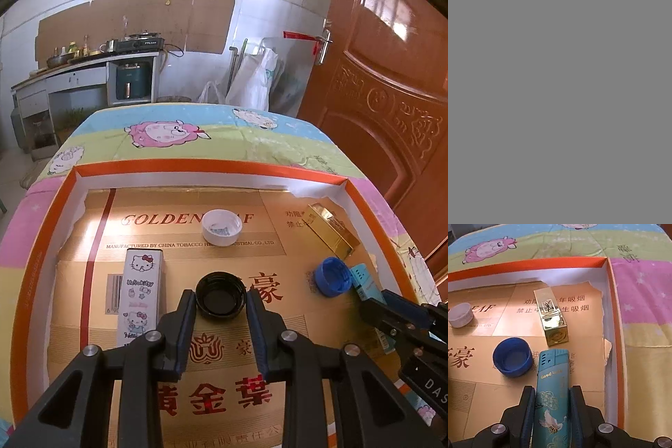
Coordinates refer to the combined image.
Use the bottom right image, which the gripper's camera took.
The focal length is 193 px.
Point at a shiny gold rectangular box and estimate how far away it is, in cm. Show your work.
Location: (553, 321)
Edge pixels: (540, 318), (562, 313)
Span in the image = sqrt((562 - 540)^2 + (318 - 313)^2) = 23 px
Real span ≈ 1.8 cm
Distance from the camera = focal length * real span / span in the image = 193 * 1.8 / 23 = 15.1 cm
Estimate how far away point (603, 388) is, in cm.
13.2
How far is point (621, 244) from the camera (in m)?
0.276
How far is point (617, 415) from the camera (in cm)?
10.2
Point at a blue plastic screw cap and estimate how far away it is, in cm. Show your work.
Location: (512, 356)
Edge pixels: (493, 364), (531, 350)
Span in the image = sqrt((531 - 493)^2 + (364 - 350)^2) = 40 px
Real span ≈ 3.1 cm
Distance from the camera = focal length * real span / span in the image = 193 * 3.1 / 40 = 15.0 cm
